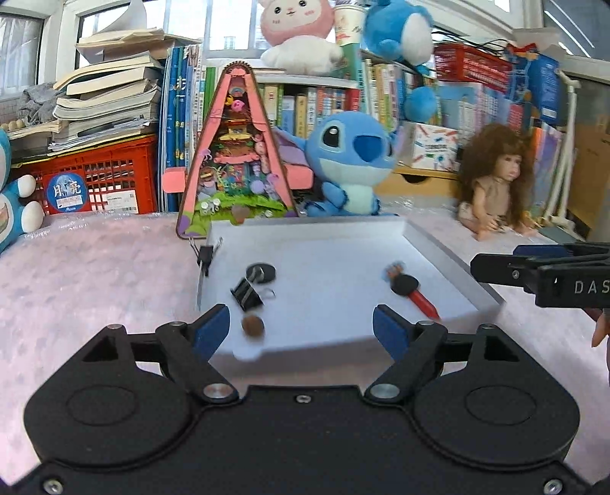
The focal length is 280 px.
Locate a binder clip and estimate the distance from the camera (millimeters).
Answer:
(247, 293), 273 millimeters

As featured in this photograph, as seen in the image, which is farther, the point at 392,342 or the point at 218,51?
the point at 218,51

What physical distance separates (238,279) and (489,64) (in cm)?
75.4

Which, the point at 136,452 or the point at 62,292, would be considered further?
the point at 62,292

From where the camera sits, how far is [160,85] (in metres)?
0.393

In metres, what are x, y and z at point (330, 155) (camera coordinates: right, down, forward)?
(0.039, -0.122, 0.399)

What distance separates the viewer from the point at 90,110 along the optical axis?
0.333 meters

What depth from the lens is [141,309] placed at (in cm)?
24.6

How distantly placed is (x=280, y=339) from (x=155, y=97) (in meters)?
0.404

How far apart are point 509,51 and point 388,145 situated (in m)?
0.634

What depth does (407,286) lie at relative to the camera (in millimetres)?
305

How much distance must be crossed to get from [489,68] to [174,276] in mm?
805

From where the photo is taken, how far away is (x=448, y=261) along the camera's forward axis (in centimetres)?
34.0

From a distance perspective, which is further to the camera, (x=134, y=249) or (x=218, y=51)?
(x=218, y=51)

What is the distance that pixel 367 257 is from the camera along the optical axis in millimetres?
375

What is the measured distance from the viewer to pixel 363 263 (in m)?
0.361

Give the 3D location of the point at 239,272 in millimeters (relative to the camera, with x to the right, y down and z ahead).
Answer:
(-73, 37, 319)

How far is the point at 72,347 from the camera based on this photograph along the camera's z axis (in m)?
0.183
